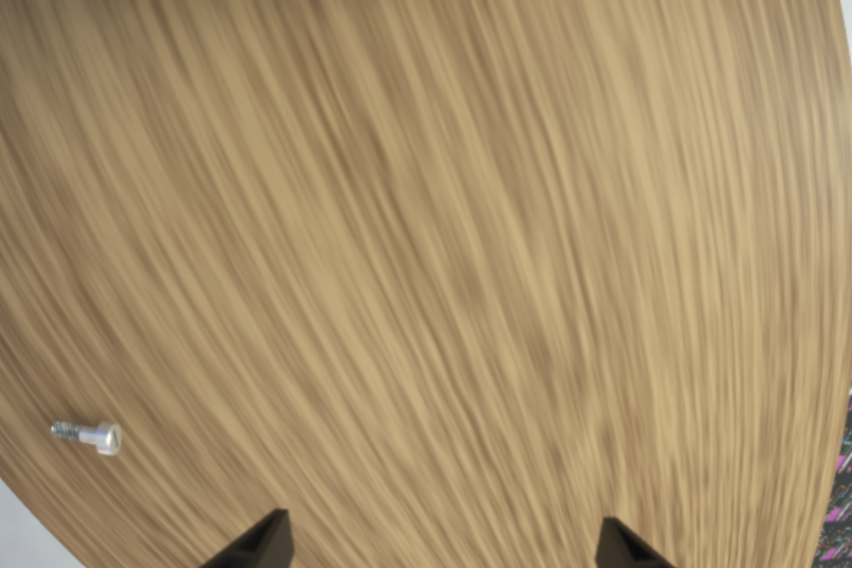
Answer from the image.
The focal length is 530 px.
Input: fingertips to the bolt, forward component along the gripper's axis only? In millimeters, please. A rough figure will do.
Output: roughly 34mm
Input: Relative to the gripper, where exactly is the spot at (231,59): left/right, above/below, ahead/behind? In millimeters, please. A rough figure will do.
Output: left 45mm, then up 91mm, then forward 28mm
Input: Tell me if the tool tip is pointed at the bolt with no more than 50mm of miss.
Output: no
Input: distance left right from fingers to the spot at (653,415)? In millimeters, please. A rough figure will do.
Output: right 62mm
